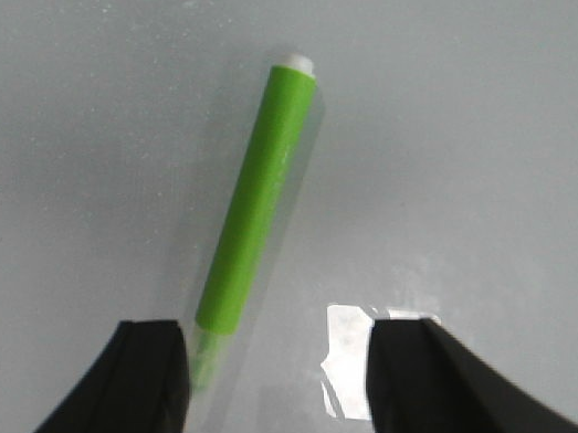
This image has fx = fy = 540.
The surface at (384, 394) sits 99 mm from the camera.
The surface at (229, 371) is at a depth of 202 mm.
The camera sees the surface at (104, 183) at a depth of 195 mm.
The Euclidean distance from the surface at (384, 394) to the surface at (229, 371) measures 114 mm.
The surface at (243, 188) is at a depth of 184 mm.
